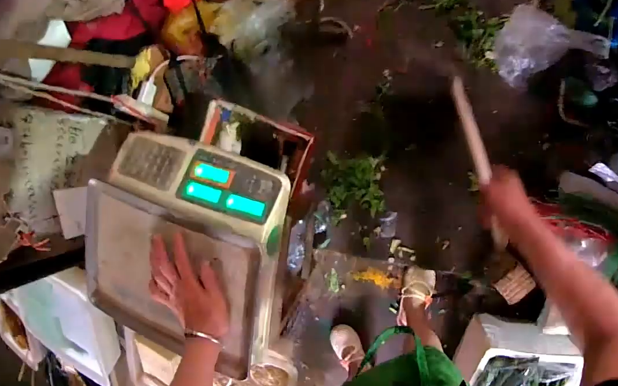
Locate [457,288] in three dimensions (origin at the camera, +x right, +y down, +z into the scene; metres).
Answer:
(0.436, 0.305, 0.997)

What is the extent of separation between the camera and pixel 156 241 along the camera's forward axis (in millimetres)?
493

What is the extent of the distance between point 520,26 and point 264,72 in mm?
732

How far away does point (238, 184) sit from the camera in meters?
0.531

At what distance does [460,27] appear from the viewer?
2.864ft

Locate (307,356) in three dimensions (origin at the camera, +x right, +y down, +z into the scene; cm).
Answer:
(-3.6, 56.7, 115.6)

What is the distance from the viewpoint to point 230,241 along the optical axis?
19.71 inches

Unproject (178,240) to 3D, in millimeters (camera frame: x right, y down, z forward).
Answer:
(-193, 72, 495)

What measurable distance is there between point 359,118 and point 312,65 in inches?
7.96

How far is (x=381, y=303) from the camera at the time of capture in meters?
1.111

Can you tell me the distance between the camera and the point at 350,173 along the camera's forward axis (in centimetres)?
97.5

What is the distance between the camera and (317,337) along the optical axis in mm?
1151

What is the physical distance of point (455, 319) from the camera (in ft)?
3.334

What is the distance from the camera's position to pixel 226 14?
782mm
